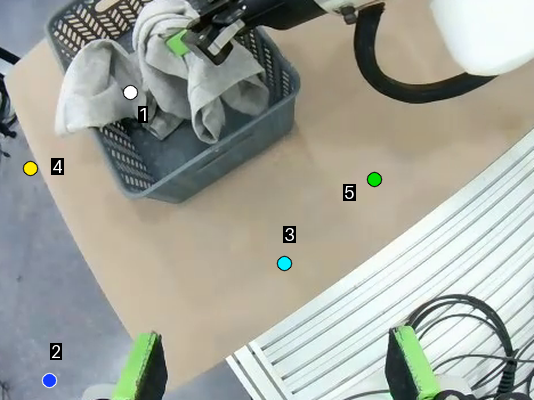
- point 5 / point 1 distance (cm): 34
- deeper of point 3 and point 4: point 4
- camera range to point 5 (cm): 52
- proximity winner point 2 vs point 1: point 1
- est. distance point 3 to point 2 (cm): 144
